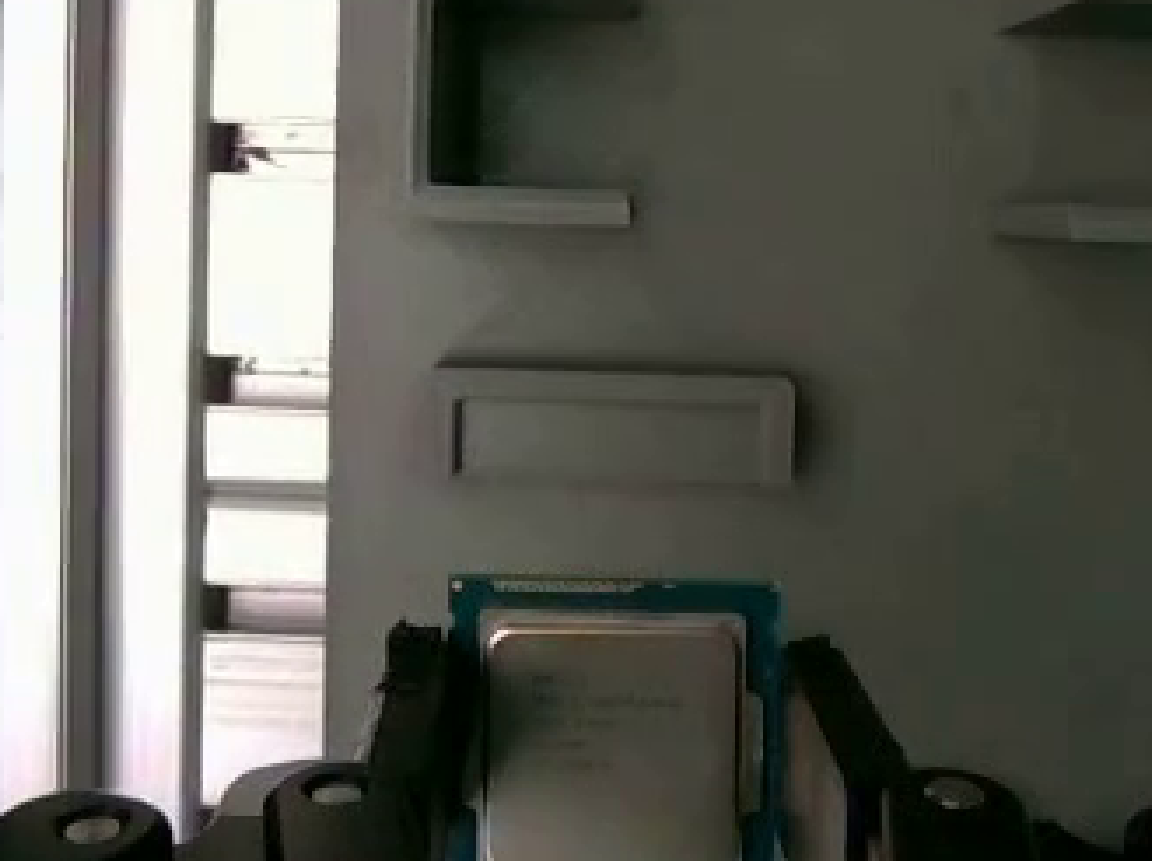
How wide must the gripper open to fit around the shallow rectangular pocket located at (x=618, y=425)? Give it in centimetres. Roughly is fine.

2 centimetres

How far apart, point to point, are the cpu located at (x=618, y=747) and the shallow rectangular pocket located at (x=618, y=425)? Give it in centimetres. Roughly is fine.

7 centimetres

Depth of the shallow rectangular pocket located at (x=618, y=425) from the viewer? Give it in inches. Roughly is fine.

9 inches

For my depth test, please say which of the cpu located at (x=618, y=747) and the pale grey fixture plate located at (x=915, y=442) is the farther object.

the pale grey fixture plate

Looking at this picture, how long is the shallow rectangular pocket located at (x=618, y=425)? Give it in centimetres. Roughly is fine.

6 centimetres

